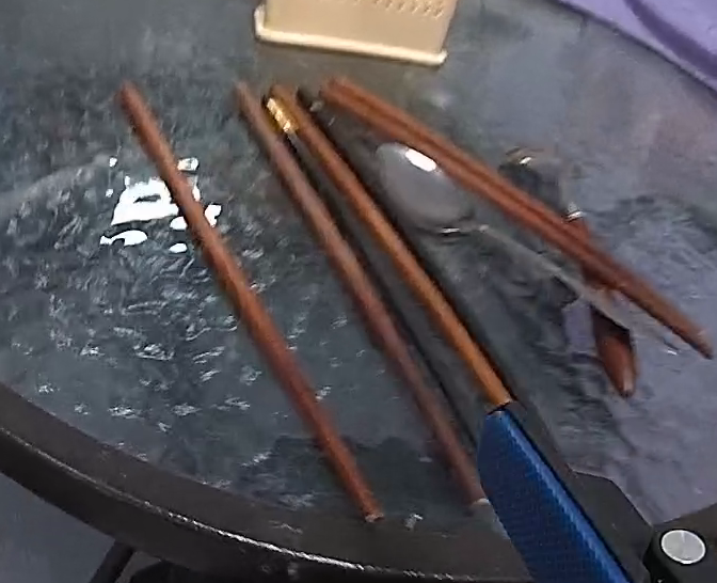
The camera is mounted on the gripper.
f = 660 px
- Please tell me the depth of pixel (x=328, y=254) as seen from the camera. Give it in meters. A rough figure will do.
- 0.25 meters.
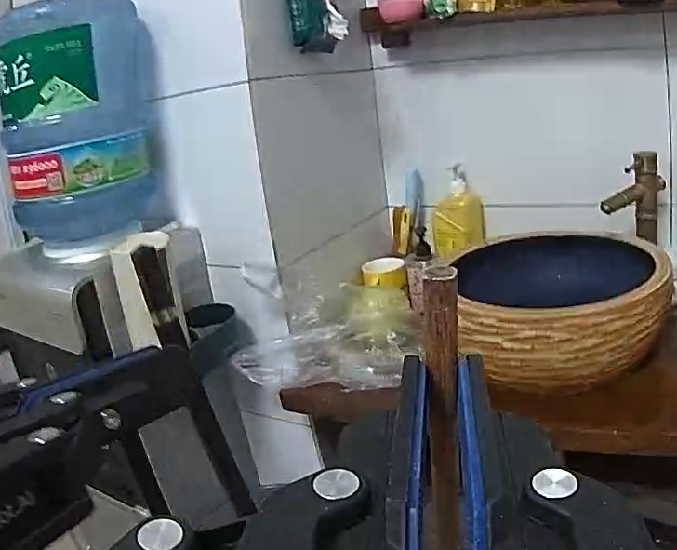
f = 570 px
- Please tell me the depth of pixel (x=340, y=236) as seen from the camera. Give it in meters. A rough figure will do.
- 1.09 meters.
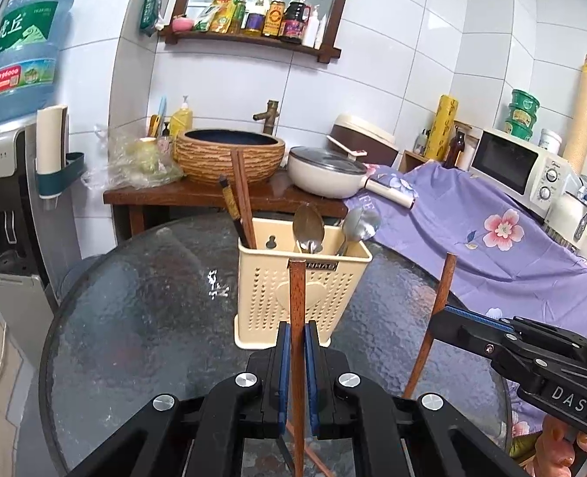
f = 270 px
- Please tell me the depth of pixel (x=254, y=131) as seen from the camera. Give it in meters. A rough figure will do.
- 1.14 meters.
